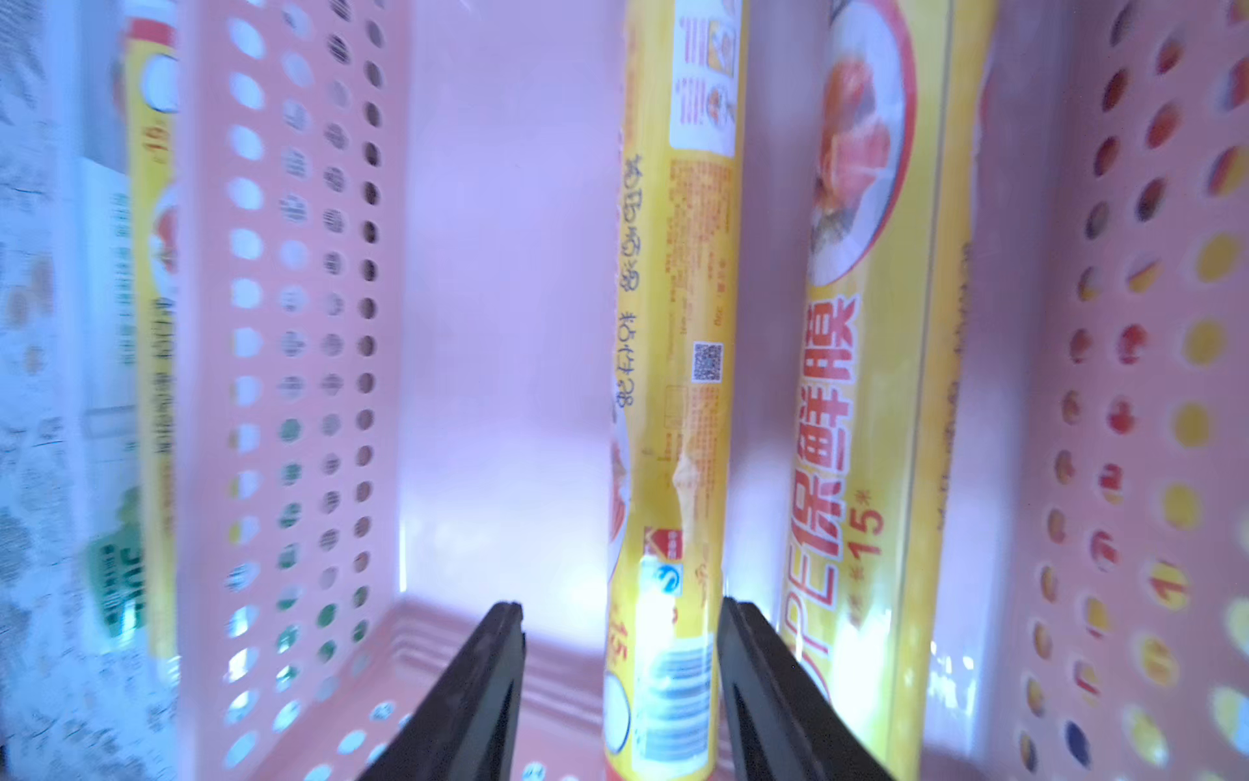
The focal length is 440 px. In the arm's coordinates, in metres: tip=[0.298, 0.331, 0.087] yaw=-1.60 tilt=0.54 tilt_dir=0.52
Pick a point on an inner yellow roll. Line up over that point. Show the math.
Inner yellow roll: at (675, 339)
Spot straight below the gripper: (656, 564)
Offset right in the picture ≈ 0.005 m
Offset up in the picture ≈ 0.062 m
Picture right, in the arm's axes = (cos(yaw), sin(yaw)) = (cos(-1.60), sin(-1.60)) = (-0.029, -1.000)
Picture up, in the arm's axes = (-sin(yaw), cos(yaw)) = (1.000, -0.029)
Move = offset right × picture right + offset up × picture up = 0.005 × (-0.029, -1.000) + 0.062 × (1.000, -0.029) = (0.062, -0.007) m
New position = tip + move = (0.298, 0.331) + (0.062, -0.007) = (0.360, 0.324) m
Length of the move = √(0.062² + (-0.007)²) = 0.062 m
Lined up before the move (within 0.02 m)? 0.062 ≥ 0.02, so no
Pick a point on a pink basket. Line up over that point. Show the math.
Pink basket: at (298, 339)
Spot straight below the gripper: (656, 564)
Offset right in the picture ≈ -0.134 m
Offset up in the picture ≈ 0.065 m
Picture right, in the arm's axes = (cos(yaw), sin(yaw)) = (cos(-1.60), sin(-1.60)) = (-0.029, -1.000)
Picture up, in the arm's axes = (-sin(yaw), cos(yaw)) = (1.000, -0.029)
Move = offset right × picture right + offset up × picture up = -0.134 × (-0.029, -1.000) + 0.065 × (1.000, -0.029) = (0.069, 0.132) m
New position = tip + move = (0.298, 0.331) + (0.069, 0.132) = (0.367, 0.463) m
Length of the move = √(0.069² + 0.132²) = 0.149 m
Lined up before the move (within 0.02 m)? 0.149 ≥ 0.02, so no
